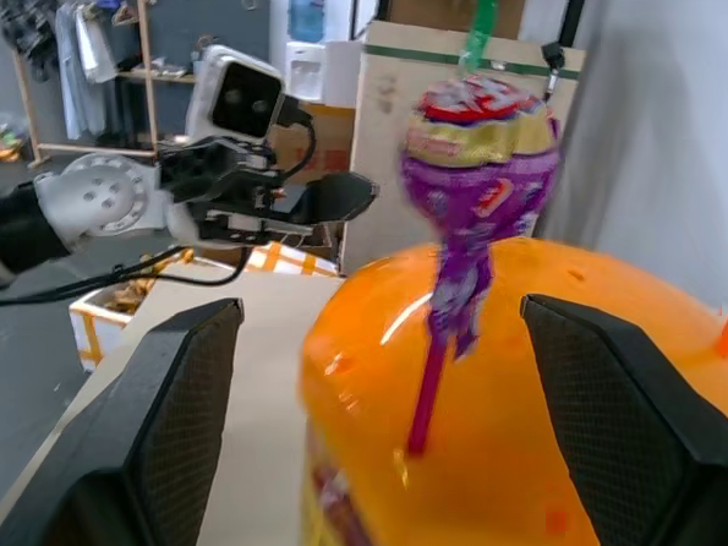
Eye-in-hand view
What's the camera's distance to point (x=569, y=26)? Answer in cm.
114.5 centimetres
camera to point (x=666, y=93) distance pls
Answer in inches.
35.2 inches
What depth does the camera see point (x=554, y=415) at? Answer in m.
0.090 metres
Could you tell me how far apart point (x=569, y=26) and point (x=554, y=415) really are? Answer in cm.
130.5 centimetres
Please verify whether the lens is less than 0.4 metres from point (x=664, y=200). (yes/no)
No
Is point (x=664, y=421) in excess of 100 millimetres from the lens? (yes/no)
No
